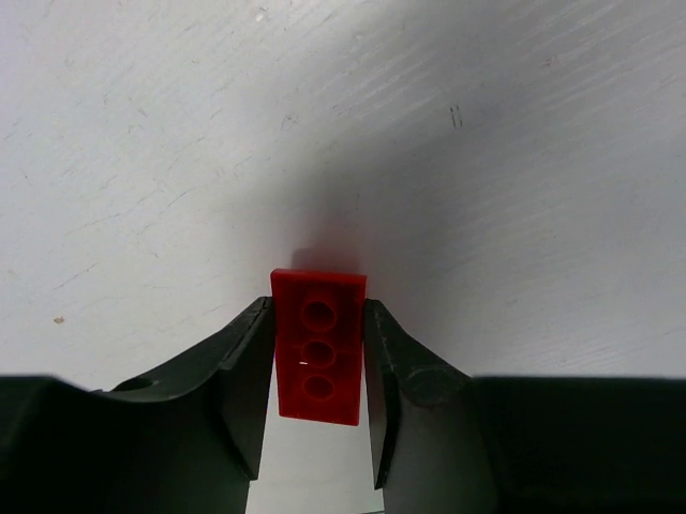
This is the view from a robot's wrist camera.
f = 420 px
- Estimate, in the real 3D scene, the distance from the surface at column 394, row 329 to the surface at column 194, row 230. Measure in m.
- 0.088 m
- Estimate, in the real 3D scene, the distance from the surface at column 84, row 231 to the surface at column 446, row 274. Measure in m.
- 0.142 m
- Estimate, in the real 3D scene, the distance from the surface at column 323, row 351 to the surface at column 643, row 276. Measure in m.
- 0.112 m
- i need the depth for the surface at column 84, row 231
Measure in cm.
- 16.6 cm
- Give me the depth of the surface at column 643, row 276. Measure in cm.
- 13.9 cm
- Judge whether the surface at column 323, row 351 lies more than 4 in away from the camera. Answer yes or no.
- yes
